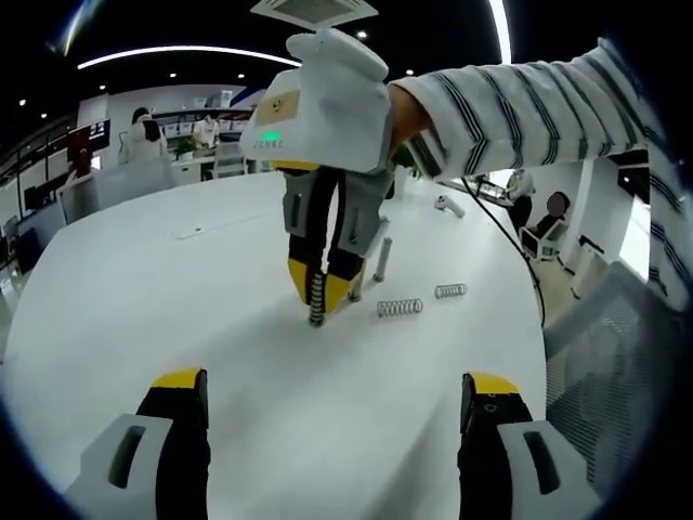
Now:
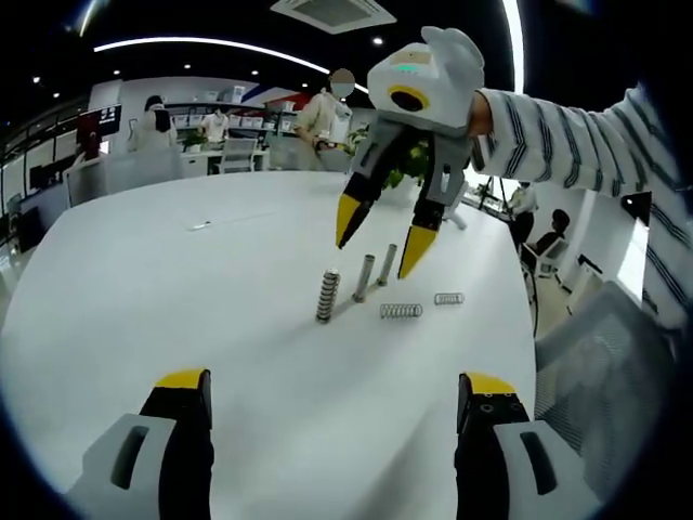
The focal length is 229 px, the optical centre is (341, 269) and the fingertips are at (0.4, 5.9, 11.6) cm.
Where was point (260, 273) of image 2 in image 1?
[251, 277]
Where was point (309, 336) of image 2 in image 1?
[302, 339]
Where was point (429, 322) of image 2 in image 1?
[430, 317]
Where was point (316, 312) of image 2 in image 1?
[309, 315]
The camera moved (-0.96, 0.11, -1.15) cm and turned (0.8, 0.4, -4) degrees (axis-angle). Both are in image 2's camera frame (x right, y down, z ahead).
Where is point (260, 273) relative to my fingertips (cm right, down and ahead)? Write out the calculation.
Same point in image 1: (251, 277)
Lens distortion: too large to triangulate
Depth ≈ 28.5 cm
Right of the camera ≈ -10.5 cm
Down from the camera ≈ 0.5 cm
Offset = (right, down, depth) − fingertips = (-10.5, 0.5, 28.5) − (0.4, 5.9, 11.6) = (-10.9, -5.4, 16.9) cm
Is that point where the fingertips would close? no
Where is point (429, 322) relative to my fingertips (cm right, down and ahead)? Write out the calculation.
Same point in image 1: (430, 317)
Lens distortion: small
Corrected for the turn = (430, 317) rotated by (-0.8, -0.4, 4) degrees = (425, 326)
Shift in x = 425 − 429 = -4 px, too small to triangulate
Depth ≈ 26.0 cm
Right of the camera ≈ 10.7 cm
Down from the camera ≈ 6.5 cm
Offset = (right, down, depth) − fingertips = (10.7, 6.5, 26.0) − (0.4, 5.9, 11.6) = (10.3, 0.6, 14.4) cm
Is that point where the fingertips would close? no
